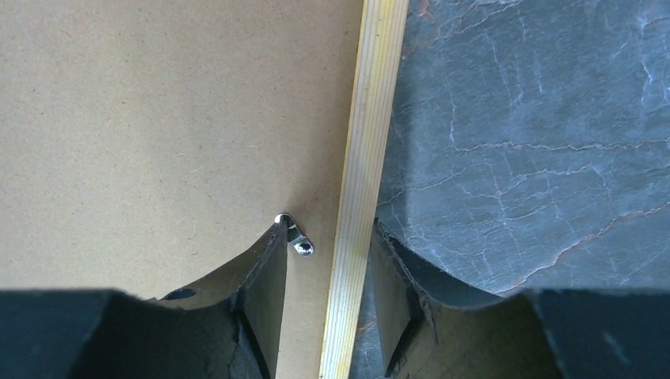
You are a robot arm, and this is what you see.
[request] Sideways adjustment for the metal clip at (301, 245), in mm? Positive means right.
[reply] -14
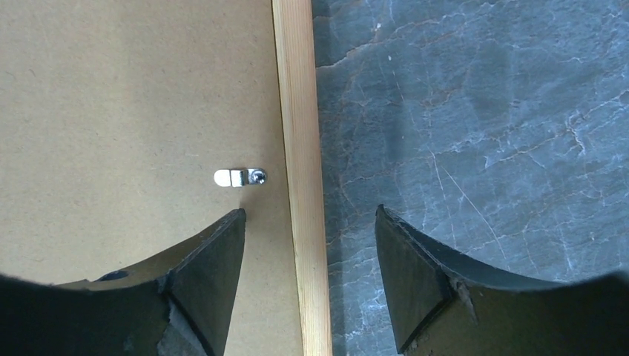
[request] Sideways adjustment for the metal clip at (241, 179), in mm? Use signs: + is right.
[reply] -33
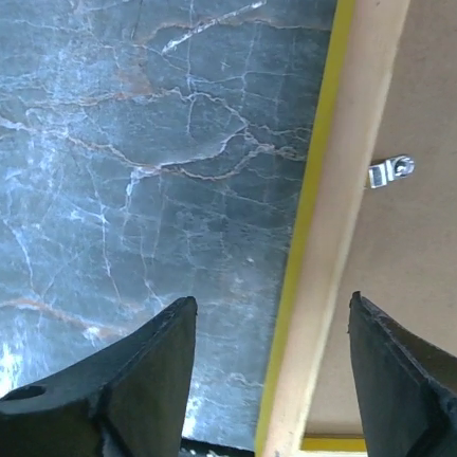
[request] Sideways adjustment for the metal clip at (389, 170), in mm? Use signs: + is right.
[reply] 40
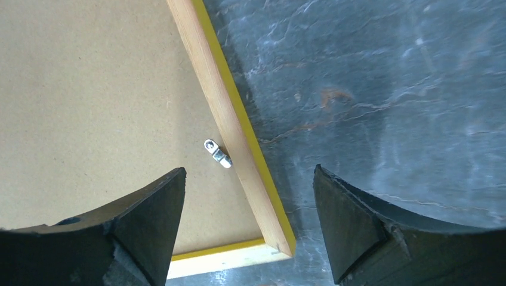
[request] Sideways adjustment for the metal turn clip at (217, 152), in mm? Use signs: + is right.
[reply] -23
